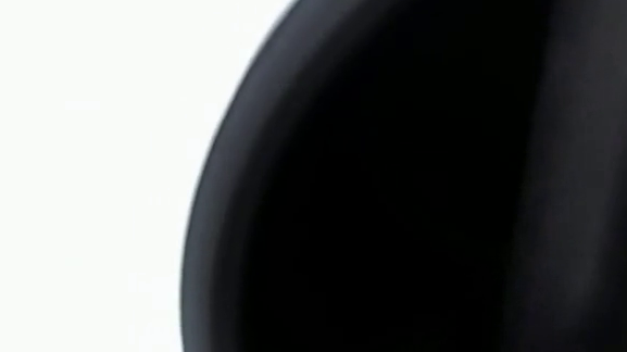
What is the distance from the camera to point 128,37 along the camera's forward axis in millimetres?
264

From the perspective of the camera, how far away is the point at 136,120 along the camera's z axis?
275mm

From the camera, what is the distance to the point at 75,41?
26.6 centimetres

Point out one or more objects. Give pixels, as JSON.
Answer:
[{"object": "black bin", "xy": [214, 239]}, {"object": "dark bar", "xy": [611, 151]}]

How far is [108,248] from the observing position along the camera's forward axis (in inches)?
11.55

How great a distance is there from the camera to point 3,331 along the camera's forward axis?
0.31m

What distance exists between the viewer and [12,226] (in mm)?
292

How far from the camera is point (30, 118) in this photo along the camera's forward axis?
0.907ft

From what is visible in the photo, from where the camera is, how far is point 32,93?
273mm

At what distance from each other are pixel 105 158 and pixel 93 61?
1.26 inches

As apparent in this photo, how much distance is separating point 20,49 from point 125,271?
0.264 ft

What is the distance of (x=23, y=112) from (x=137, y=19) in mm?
49

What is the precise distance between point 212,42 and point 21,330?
13.1 centimetres

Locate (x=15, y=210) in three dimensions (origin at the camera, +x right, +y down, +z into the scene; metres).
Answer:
(-0.098, 0.013, 0.290)

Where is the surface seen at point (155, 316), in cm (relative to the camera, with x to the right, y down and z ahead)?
(-5.6, 5.2, 30.4)
